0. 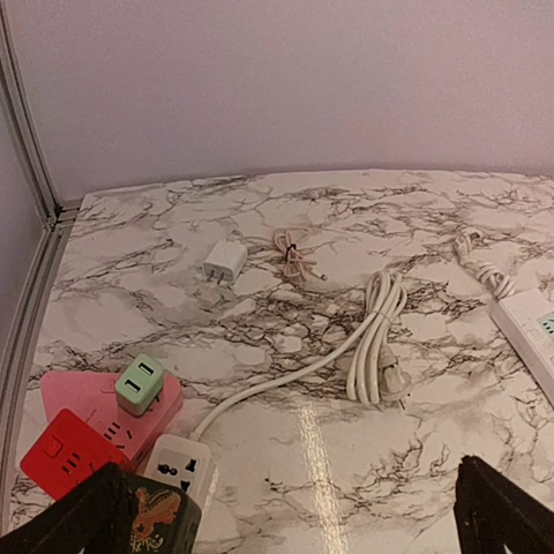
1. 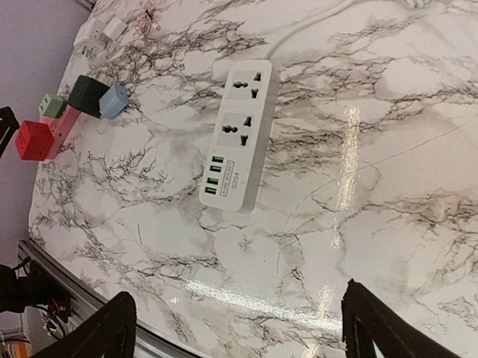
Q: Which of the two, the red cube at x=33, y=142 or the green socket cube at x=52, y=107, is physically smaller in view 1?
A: the green socket cube
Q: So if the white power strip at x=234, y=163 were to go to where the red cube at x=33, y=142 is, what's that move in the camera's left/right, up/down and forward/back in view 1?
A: left 37.9 cm, up 5.4 cm, forward 14.2 cm
